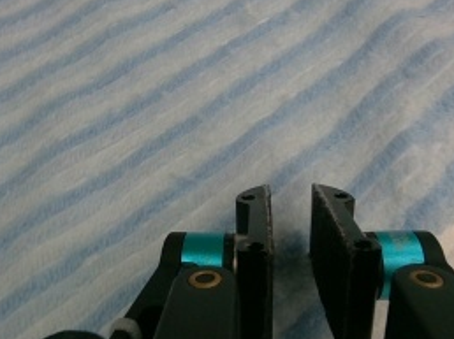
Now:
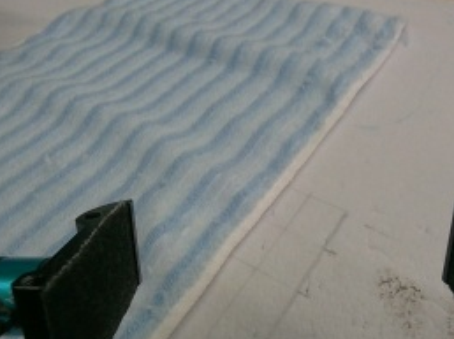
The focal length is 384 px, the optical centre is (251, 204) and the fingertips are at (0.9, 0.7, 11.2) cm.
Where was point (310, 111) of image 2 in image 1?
out of view
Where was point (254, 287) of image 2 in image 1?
out of view
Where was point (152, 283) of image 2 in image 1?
[402, 205]
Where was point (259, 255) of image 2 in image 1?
out of view
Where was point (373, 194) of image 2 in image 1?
out of view
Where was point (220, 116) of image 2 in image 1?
out of view
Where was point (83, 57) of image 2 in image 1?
out of view
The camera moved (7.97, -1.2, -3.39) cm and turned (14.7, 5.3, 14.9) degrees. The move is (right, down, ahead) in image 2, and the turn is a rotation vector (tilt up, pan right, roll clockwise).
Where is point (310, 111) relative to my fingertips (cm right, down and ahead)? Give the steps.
Same point in image 1: out of view, so can't triangulate
Depth by eye ≈ 23.1 cm
Right of the camera = (x - centre x) × depth / focal length = (310 - 251) × 23.1 / 384 = 3.5 cm
Down from the camera = (y - centre y) × depth / focal length = (111 - 204) × 23.1 / 384 = -5.6 cm
From the fingertips = (right, down, depth) - fingertips = (3.5, -5.6, 23.1) - (0.9, 0.7, 11.2) = (2.6, -6.3, 11.9) cm
Is that point where the fingertips would close? no
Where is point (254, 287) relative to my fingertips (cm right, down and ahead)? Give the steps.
Same point in image 1: out of view, so can't triangulate
Depth by eye ≈ 15.6 cm
Right of the camera = (x - centre x) × depth / focal length = (254 - 251) × 15.6 / 384 = 0.1 cm
Down from the camera = (y - centre y) × depth / focal length = (287 - 204) × 15.6 / 384 = 3.4 cm
From the fingertips = (right, down, depth) - fingertips = (0.1, 3.4, 15.6) - (0.9, 0.7, 11.2) = (-0.8, 2.7, 4.4) cm
Is that point where the fingertips would close? no
